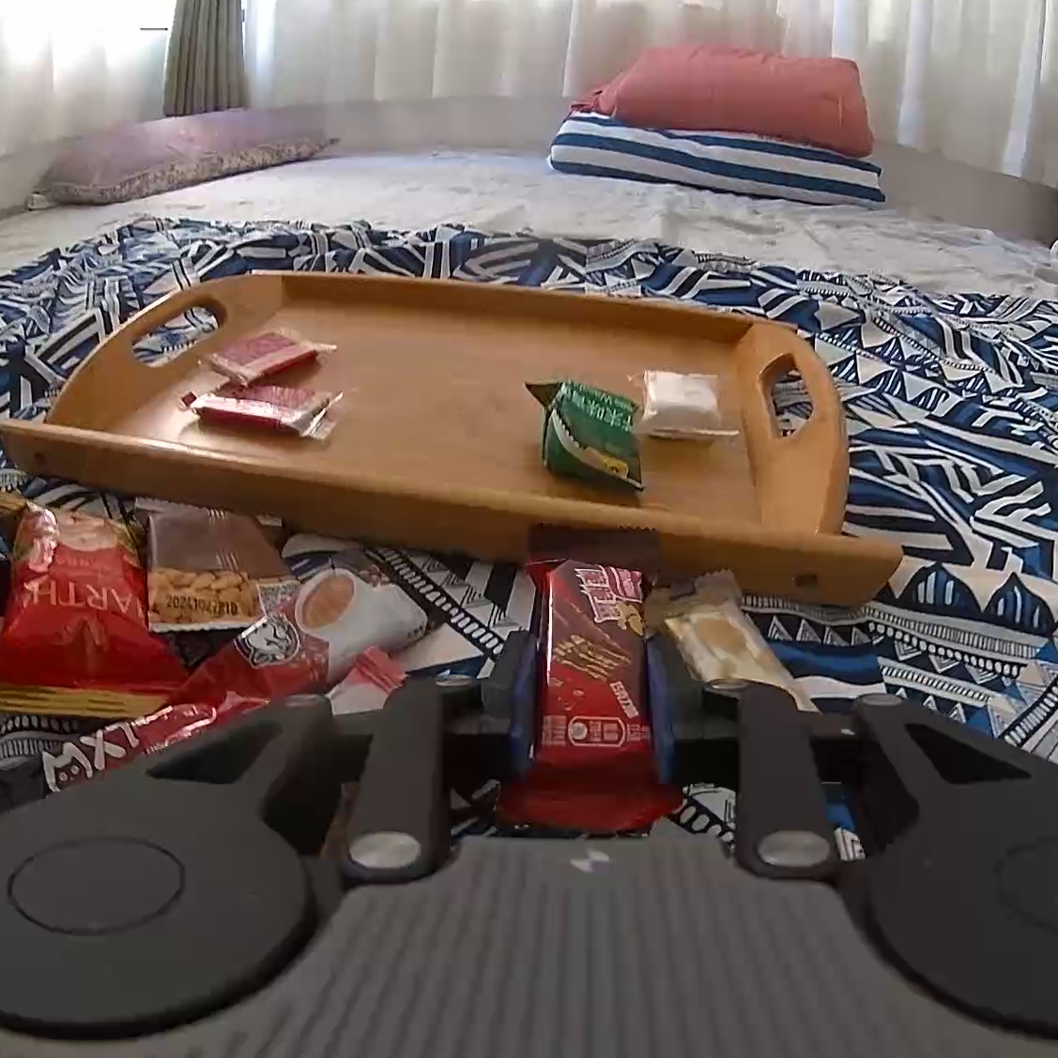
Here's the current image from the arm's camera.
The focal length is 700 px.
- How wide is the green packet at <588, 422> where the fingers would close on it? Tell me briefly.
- Roughly 1.5in.
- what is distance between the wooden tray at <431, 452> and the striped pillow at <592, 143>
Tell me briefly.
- My estimate is 45.4in.
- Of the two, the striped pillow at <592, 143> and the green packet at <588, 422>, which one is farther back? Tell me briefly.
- The more distant is the striped pillow.
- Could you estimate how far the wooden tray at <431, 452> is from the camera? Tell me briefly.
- Approximately 11.5in.
